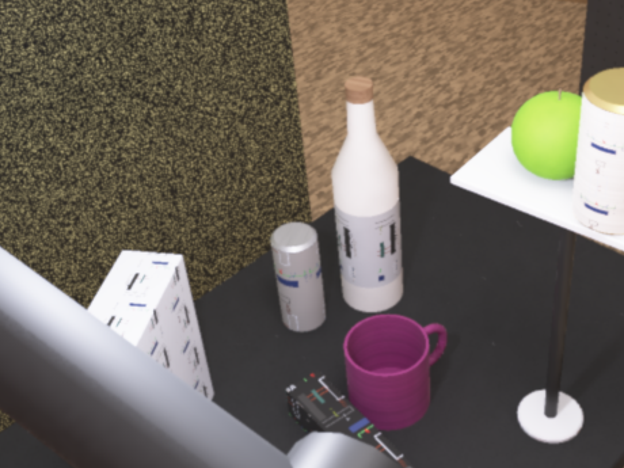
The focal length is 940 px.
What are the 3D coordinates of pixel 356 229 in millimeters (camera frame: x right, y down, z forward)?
(51, -5, 1080)

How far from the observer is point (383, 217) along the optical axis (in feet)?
3.51

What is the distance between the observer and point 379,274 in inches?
44.10

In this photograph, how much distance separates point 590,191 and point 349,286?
1.514 feet

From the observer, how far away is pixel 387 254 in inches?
43.55

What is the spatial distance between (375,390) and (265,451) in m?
0.59

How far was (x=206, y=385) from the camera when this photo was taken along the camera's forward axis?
1.05 meters

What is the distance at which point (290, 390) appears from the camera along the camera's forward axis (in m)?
1.02

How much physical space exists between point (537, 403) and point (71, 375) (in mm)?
715

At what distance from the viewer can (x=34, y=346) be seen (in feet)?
1.32

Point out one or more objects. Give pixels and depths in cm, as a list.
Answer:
- can [620,149]: 69.4 cm
- mug [387,356]: 106.7 cm
- bottle [366,208]: 105.6 cm

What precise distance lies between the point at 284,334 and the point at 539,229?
0.38 metres

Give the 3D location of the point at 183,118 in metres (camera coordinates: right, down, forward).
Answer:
(-0.192, -0.173, 1.415)

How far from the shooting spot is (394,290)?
3.771ft

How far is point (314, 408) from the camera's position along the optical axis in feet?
3.26
